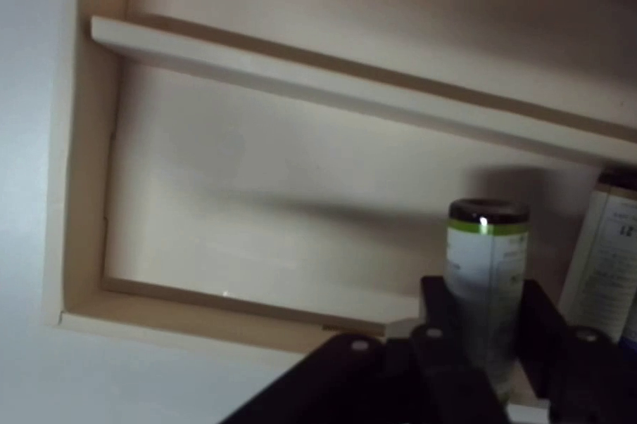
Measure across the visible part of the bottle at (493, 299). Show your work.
Real size ≈ 2.0 cm
Edges: (454, 296), (519, 301)
Size in the image = √((519 - 454)² + (301 - 296)²) = 65 px
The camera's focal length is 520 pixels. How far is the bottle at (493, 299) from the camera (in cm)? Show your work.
Distance = focal length × real size / size in the image = 520 × 2.0 / 65 = 16.0 cm
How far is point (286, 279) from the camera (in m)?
0.20
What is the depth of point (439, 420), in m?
0.09
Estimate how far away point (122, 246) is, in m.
0.19
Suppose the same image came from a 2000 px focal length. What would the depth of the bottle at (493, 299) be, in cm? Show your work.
Distance = focal length × real size / size in the image = 2000 × 2.0 / 65 = 61.5 cm
